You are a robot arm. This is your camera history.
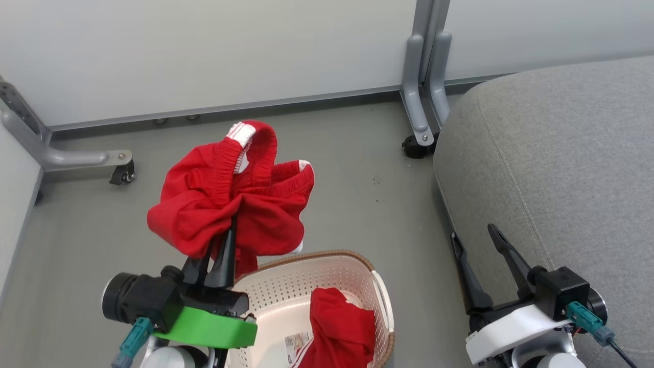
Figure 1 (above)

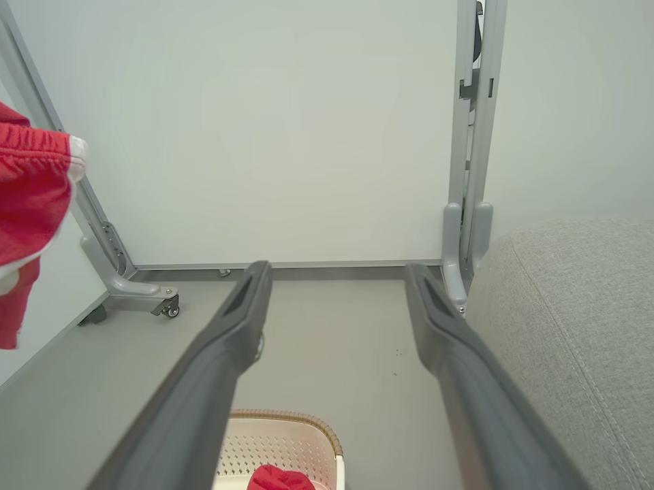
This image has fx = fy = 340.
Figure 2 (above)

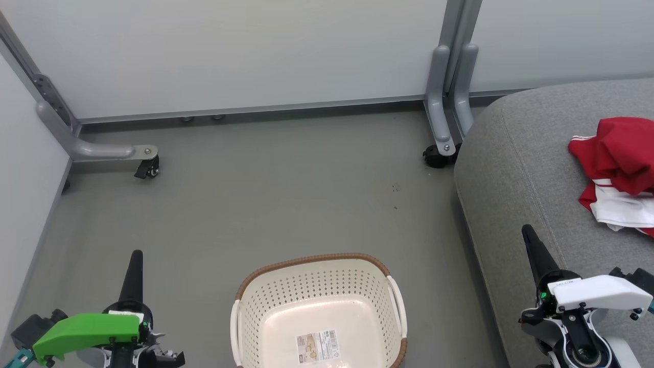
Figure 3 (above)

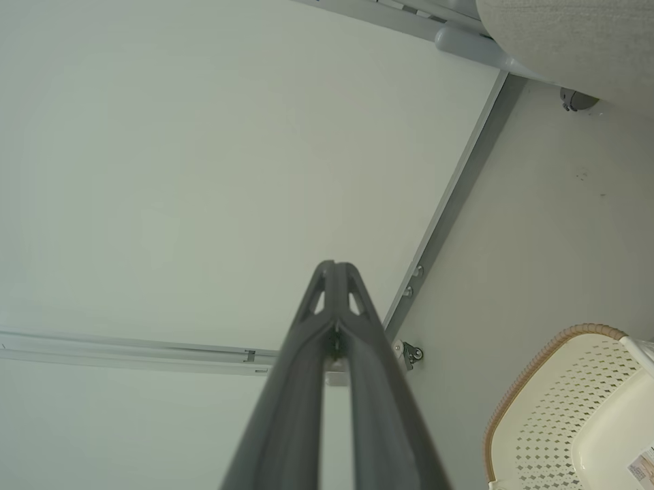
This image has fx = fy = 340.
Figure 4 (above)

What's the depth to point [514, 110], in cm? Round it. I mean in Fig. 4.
73 cm.
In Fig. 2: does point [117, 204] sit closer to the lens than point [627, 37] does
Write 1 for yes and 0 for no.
0
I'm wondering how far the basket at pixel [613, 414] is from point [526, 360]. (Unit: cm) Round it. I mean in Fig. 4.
18 cm.
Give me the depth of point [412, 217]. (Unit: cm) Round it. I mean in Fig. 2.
82 cm.
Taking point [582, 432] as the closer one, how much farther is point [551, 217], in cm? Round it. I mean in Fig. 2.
50 cm.
